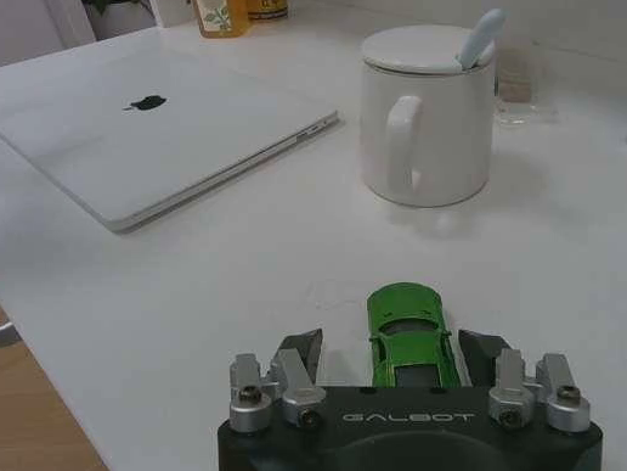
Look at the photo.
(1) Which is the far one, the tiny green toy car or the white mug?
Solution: white mug
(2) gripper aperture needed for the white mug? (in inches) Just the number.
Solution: 3.2
